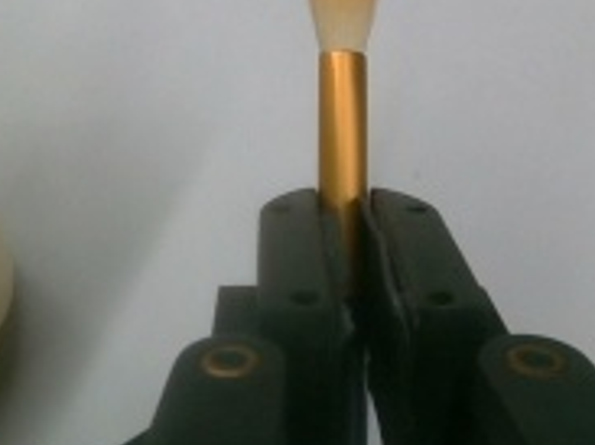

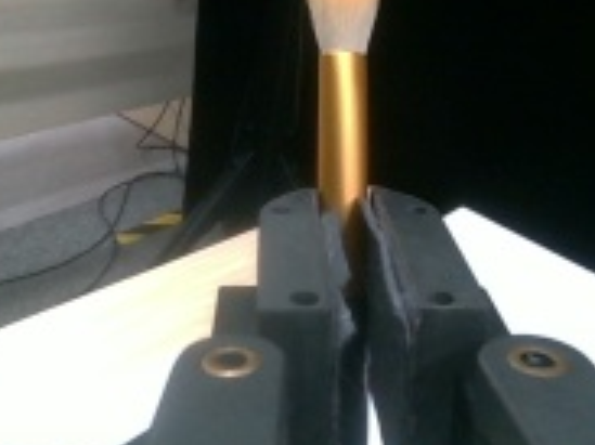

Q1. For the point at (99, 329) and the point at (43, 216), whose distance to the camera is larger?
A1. the point at (43, 216)

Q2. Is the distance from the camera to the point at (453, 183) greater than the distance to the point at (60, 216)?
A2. no

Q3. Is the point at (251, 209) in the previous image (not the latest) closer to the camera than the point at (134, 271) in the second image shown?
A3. yes

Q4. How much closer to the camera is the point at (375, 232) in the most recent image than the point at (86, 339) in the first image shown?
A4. 7.3cm

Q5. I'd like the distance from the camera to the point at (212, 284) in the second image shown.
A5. 53.0cm

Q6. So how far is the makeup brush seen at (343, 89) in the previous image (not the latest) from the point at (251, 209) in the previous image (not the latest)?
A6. 9.2cm

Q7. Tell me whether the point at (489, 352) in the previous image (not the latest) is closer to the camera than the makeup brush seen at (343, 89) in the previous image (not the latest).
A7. yes

